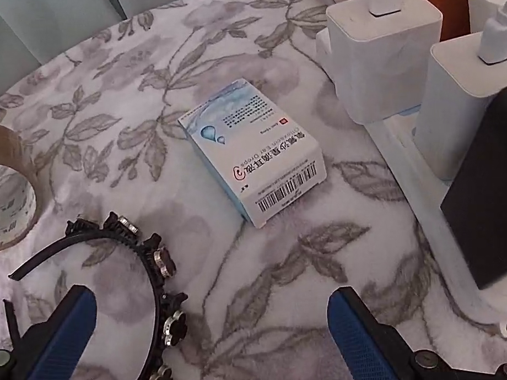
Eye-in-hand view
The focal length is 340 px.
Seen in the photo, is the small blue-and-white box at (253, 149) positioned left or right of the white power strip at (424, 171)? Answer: Left.
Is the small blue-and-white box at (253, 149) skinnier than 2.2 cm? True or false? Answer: False.
